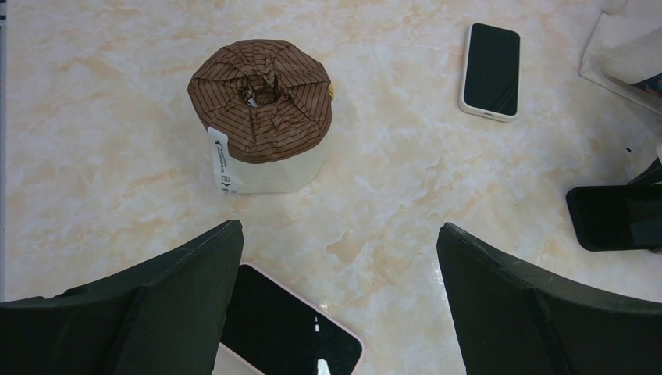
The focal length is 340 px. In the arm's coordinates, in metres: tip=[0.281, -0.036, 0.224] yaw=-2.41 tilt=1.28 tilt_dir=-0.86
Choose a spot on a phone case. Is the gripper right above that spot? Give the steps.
Phone case: at (481, 112)
Going straight down, the gripper lands at: (324, 288)
Gap right in the image ≈ 0.195 m
Gap up in the image ≈ 0.214 m
Image right, in the arm's axes = (cos(yaw), sin(yaw)) = (cos(-2.41), sin(-2.41)) = (-0.744, -0.668)
Image up, in the arm's axes = (-sin(yaw), cos(yaw)) = (0.668, -0.744)
Move = gap right × image right + gap up × image up = 0.195 × (-0.744, -0.668) + 0.214 × (0.668, -0.744) = (-0.002, -0.289) m
New position = tip + move = (0.281, -0.036) + (-0.002, -0.289) = (0.279, -0.325) m
Length of the move = √((-0.002)² + (-0.289)²) = 0.289 m
Lined up (within 0.02 m)? 0.289 ≥ 0.02, so no
